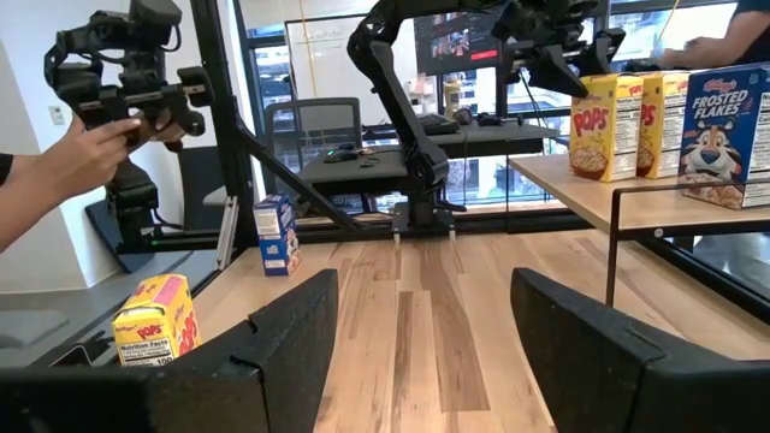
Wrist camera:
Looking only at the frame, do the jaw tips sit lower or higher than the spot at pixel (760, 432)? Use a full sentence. In the frame, the jaw tips appear higher than the spot at pixel (760, 432).
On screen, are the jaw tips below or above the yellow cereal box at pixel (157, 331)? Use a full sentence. In the camera image, the jaw tips are above the yellow cereal box at pixel (157, 331).
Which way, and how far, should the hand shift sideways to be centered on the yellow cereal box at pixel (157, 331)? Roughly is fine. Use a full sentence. To line the gripper up with the yellow cereal box at pixel (157, 331), it needs to move 20 centimetres to the left.
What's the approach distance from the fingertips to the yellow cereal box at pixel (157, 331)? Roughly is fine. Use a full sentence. The axial distance from the jaws to the yellow cereal box at pixel (157, 331) is 16 centimetres.
